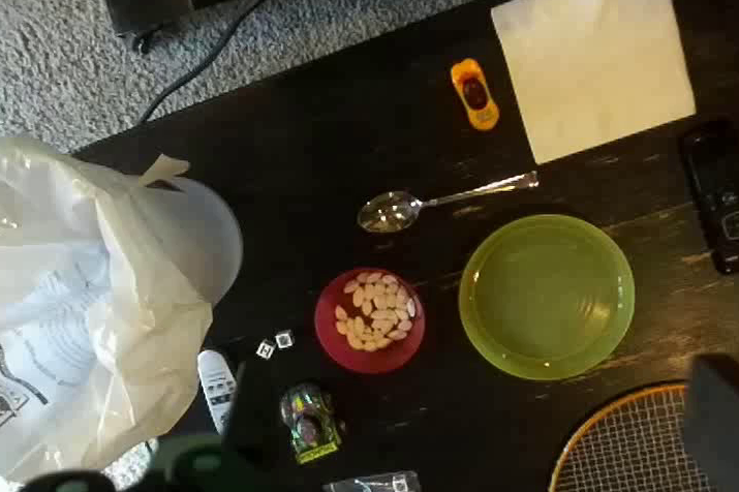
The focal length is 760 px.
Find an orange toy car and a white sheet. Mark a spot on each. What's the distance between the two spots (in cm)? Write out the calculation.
Orange toy car: at (474, 97), depth: about 79.0 cm
White sheet: at (594, 58), depth: about 76.6 cm
Gap in the image plane: about 12.1 cm
Depth gap = 79.0 - 76.6 = 2.4 cm
Total distance = sqrt(gap in the image plane^2 + depth gap^2) = sqrt(12.1^2 + 2.4^2) = 12.3 cm
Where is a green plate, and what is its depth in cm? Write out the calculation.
Location: (547, 297)
Edges: (458, 298), (635, 298)
Apparent span = 635 - 458 = 177 px
Physical span: about 18.7 cm
Depth = focal length * physical span / apparent span = 760 * 18.7 / 177 = 80.3 cm
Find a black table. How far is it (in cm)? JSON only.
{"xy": [311, 155], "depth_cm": 83.3}
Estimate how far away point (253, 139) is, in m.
0.838
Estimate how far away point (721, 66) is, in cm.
75.3
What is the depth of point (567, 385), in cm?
85.9
